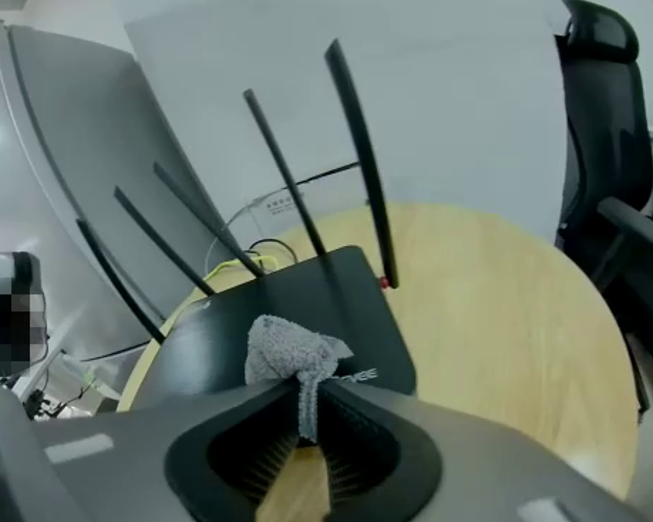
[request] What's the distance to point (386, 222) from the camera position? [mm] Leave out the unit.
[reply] 166
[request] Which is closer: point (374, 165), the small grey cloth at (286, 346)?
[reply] small grey cloth at (286, 346)
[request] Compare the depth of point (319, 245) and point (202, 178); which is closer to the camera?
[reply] point (319, 245)
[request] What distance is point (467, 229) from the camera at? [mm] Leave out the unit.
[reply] 255
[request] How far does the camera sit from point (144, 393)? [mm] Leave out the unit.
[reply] 143
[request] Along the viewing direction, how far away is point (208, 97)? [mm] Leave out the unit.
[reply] 374
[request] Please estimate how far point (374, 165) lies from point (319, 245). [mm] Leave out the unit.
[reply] 119
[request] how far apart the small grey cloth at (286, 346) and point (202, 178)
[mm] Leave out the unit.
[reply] 547
